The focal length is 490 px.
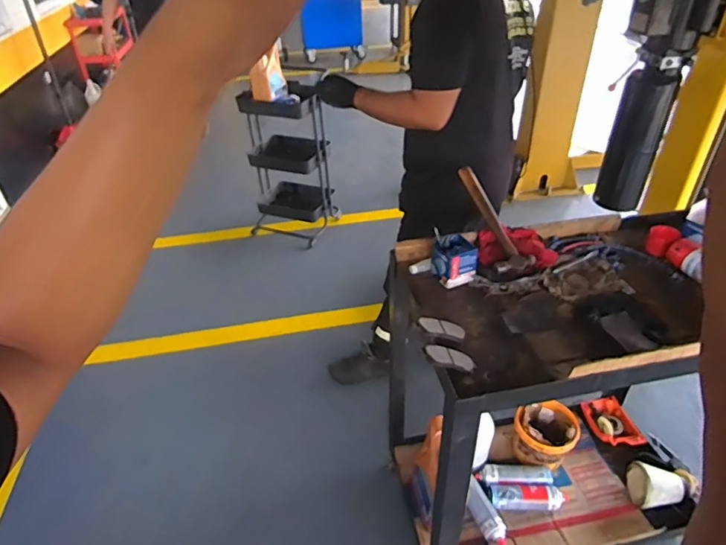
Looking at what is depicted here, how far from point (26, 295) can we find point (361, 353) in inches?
60.34

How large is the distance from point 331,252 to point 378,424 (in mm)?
1079

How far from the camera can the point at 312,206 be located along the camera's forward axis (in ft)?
8.070

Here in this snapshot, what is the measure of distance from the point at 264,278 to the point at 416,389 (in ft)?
4.349

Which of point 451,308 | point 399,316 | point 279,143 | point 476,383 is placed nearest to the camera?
point 476,383

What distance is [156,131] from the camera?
0.284 m

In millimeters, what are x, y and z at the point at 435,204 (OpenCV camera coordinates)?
(202, -190, 1378)

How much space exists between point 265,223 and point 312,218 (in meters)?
0.269

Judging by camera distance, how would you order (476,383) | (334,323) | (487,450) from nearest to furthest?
(476,383)
(487,450)
(334,323)

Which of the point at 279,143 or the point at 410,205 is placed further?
the point at 279,143

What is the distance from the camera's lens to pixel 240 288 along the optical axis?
2594 millimetres

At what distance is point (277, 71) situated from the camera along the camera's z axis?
2.171 m

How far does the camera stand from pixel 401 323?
4.137ft

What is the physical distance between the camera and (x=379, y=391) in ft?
5.699

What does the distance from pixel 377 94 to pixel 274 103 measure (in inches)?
41.04

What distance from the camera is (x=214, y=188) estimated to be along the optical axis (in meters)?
2.493

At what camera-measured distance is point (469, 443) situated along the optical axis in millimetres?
873

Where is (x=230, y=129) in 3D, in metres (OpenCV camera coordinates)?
(-0.636, -0.683, 2.372)

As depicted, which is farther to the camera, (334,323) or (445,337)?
(334,323)

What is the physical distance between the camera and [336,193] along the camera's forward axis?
2.762m

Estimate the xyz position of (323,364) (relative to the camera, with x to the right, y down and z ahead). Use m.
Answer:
(-0.153, 0.352, 1.898)

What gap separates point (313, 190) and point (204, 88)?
2.163 meters
